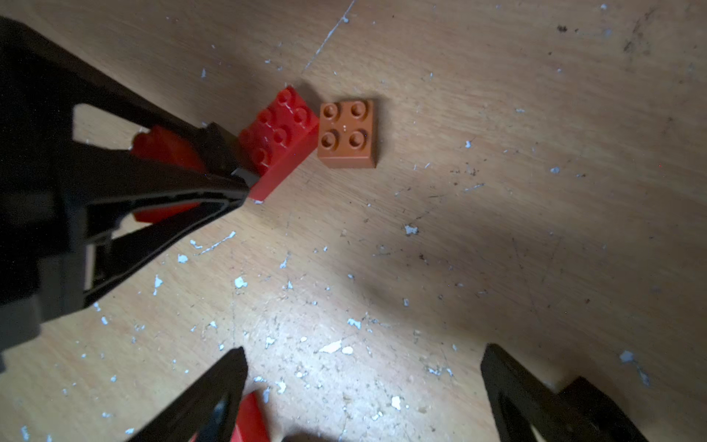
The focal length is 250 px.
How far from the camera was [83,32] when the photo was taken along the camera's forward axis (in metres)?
0.22

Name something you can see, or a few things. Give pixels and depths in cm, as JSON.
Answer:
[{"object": "red brick", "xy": [281, 133], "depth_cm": 14.3}]

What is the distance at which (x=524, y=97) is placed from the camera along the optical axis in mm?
142

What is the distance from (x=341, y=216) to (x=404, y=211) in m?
0.04

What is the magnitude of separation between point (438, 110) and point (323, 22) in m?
0.10

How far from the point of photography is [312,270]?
0.514 feet

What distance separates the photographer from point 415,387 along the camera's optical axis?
5.43 inches

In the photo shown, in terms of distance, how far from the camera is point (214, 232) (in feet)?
0.57

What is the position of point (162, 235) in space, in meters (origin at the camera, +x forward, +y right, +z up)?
(0.110, -0.087, -0.007)

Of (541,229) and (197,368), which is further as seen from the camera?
(197,368)

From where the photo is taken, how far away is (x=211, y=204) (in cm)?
12.3

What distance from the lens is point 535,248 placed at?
13.3 centimetres

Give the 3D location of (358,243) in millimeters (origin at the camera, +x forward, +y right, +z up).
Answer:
(153, 1, -14)

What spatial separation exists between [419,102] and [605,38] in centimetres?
10.3

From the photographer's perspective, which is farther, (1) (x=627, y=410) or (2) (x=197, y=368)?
(2) (x=197, y=368)

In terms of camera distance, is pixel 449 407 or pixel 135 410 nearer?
pixel 449 407

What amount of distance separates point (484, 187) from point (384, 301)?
84 mm

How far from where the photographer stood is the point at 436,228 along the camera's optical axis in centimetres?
14.4
